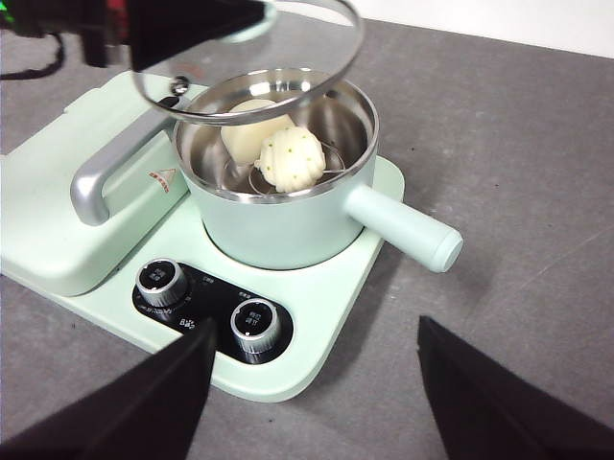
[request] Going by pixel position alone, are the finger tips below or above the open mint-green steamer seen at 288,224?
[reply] below
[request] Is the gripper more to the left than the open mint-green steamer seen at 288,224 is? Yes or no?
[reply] no
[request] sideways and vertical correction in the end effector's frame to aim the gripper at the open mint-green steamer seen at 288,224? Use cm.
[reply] 2 to the left, then 4 down
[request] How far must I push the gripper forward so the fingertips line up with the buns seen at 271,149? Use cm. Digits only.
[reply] 24
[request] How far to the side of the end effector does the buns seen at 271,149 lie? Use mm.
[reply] 35 to the left
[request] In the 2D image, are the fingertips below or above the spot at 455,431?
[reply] above
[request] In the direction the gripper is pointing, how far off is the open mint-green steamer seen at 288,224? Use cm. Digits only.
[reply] 18
